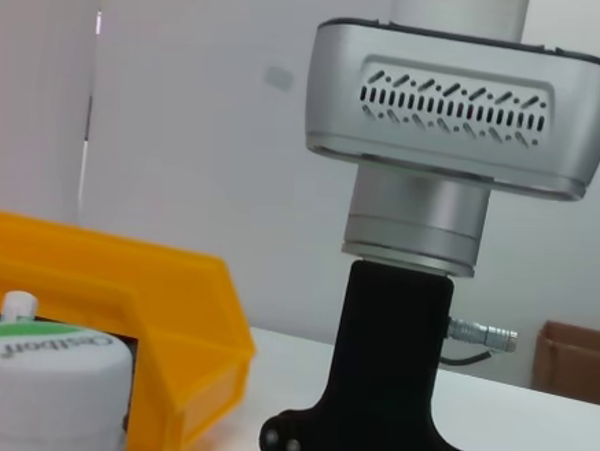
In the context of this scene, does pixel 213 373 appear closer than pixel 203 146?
Yes

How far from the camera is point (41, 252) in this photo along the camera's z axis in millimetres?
606

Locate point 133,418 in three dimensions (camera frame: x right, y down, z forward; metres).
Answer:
(-0.090, 0.105, 0.456)

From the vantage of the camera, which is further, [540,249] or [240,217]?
[540,249]

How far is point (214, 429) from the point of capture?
0.58m

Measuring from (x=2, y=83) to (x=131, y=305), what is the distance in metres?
0.39

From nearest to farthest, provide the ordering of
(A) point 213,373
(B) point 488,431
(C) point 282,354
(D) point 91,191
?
(A) point 213,373, (B) point 488,431, (C) point 282,354, (D) point 91,191

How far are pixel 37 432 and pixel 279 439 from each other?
0.19 metres

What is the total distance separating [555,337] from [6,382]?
2.68 meters

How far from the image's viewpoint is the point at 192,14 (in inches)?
34.79

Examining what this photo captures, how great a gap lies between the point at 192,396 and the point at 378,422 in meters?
0.19

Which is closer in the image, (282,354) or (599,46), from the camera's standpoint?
(282,354)

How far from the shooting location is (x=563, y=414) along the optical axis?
74.3 centimetres

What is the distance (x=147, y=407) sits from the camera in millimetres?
452

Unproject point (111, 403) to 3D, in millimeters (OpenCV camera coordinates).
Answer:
(-34, 32, 153)

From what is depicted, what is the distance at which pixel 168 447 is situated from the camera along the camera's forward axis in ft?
1.51

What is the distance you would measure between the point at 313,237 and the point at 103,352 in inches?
28.82

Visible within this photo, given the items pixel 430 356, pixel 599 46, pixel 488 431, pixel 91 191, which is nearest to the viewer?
pixel 430 356

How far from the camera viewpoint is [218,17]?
87.9cm

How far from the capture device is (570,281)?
107.34 inches

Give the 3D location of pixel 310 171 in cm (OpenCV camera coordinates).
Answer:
(1.2, -5.7, 87.9)

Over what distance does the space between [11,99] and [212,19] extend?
223 mm

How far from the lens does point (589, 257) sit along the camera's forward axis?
2.71 metres
